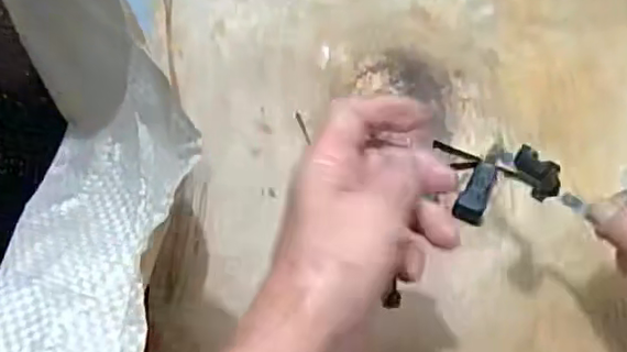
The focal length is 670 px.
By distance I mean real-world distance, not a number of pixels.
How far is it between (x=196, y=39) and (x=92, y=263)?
29.1 cm

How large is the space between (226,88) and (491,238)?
0.741 feet

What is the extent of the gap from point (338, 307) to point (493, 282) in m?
0.240

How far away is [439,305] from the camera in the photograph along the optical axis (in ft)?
1.466

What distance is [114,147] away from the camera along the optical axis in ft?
1.033

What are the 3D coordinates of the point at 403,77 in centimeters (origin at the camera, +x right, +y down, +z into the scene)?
(7.0, -7.7, 52.2)

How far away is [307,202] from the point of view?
10.80 inches

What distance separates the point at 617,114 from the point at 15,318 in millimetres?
439

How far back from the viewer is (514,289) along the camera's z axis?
45.1 centimetres

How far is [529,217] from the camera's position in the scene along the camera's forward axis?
471 mm

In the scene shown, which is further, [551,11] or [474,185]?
[551,11]

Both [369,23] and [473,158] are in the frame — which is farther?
[369,23]

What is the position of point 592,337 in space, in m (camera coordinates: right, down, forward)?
(0.183, 0.106, 0.439)

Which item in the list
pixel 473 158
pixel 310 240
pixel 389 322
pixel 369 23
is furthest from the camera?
pixel 369 23

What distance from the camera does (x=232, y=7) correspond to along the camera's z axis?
1.804 ft

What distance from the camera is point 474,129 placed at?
50.5cm

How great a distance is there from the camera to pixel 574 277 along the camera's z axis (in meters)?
0.452

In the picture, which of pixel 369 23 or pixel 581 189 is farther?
pixel 369 23

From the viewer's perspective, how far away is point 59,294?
27.0cm

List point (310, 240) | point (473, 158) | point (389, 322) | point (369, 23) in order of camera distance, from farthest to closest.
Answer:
point (369, 23) > point (473, 158) > point (389, 322) > point (310, 240)

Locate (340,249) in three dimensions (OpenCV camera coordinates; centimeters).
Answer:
(1.0, 2.8, 25.4)

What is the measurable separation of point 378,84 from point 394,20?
62 millimetres

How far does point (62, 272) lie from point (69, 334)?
1.33 inches
